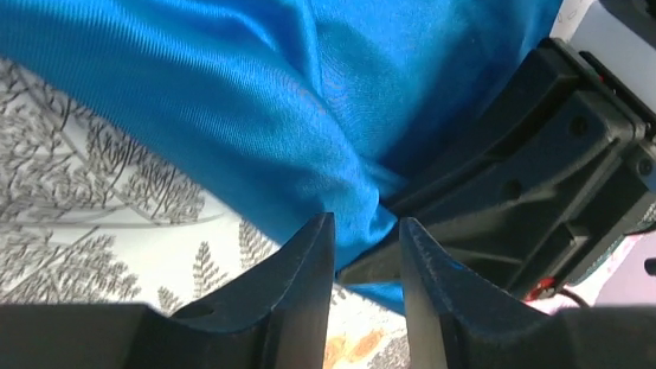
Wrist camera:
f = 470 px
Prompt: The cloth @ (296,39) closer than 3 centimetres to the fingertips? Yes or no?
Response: No

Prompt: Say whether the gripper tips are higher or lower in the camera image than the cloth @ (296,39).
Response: Lower

